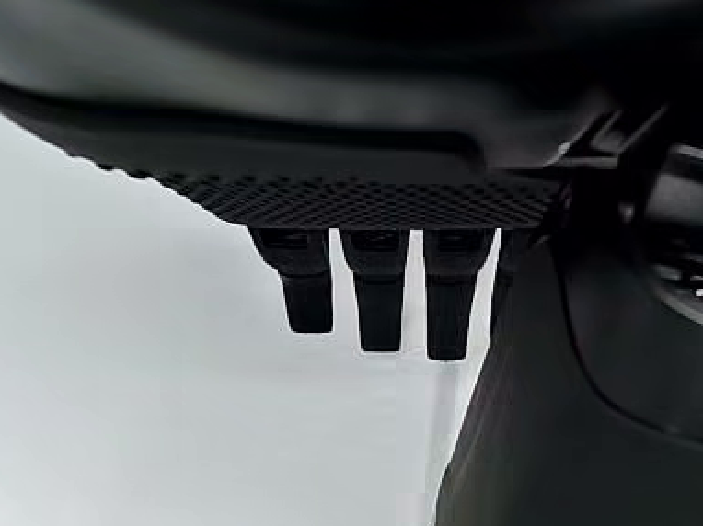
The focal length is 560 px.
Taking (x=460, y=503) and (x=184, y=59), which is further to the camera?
(x=460, y=503)

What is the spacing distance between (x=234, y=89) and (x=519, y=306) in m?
0.040

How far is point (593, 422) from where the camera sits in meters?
0.058

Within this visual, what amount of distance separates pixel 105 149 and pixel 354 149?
0.096ft

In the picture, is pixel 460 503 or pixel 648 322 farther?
pixel 460 503

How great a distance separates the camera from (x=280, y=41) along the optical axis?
55 mm

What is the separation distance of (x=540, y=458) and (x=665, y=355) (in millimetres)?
21

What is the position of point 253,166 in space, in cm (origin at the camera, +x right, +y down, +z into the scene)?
(-1.2, -1.1, 7.2)

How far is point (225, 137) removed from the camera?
6.6 centimetres

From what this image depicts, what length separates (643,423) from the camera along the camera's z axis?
0.056 meters

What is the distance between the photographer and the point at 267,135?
65mm

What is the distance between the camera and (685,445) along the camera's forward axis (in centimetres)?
5.5

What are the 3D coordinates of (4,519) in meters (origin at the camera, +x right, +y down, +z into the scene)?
(-0.334, 0.250, 0.557)

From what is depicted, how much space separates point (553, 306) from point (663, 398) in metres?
0.015

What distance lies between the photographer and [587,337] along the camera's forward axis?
0.187 ft

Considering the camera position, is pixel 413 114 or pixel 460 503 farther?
pixel 460 503

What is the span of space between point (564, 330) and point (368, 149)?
3.0 cm

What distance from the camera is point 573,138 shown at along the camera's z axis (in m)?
0.060

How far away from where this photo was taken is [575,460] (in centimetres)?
6.1

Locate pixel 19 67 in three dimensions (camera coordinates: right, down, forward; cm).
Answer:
(-3.3, -1.9, 6.4)

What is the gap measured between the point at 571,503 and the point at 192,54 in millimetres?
65
